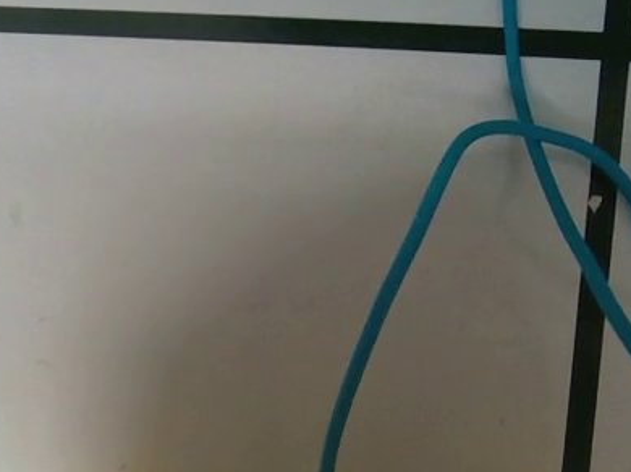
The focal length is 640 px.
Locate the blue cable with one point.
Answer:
(371, 335)

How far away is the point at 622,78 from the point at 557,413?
4.8cm

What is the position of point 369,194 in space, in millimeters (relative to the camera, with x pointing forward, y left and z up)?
(95, -8, 6)

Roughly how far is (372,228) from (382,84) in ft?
0.068

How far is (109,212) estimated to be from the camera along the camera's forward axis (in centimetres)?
9.6

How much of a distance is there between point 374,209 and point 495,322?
24 millimetres

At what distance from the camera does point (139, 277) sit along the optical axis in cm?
9.5

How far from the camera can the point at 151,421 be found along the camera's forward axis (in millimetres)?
94

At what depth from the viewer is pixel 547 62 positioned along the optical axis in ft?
0.310

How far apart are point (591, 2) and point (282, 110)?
4.6 centimetres

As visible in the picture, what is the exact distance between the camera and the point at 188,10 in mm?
97

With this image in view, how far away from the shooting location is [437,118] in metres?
0.095

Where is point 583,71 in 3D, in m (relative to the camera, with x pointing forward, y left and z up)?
(0.094, -0.038, 0.023)

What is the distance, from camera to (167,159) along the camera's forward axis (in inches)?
3.79

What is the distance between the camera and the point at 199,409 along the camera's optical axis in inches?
3.69
